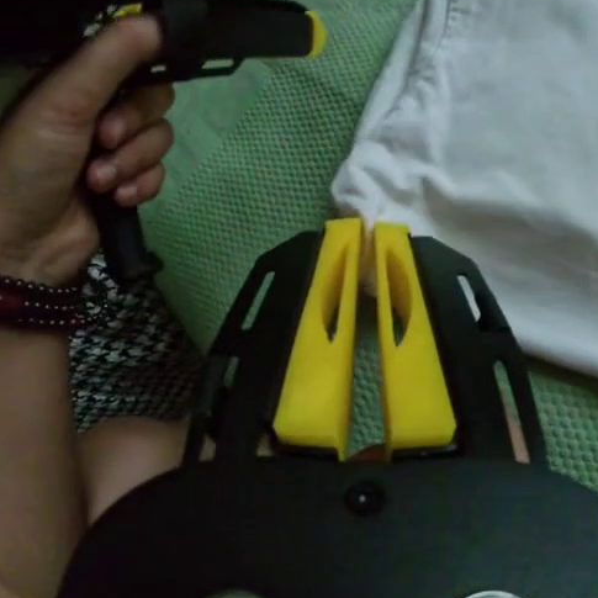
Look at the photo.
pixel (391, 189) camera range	0.175 m
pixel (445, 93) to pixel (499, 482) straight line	0.202 m
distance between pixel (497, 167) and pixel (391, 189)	0.061 m
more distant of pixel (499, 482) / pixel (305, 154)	pixel (305, 154)
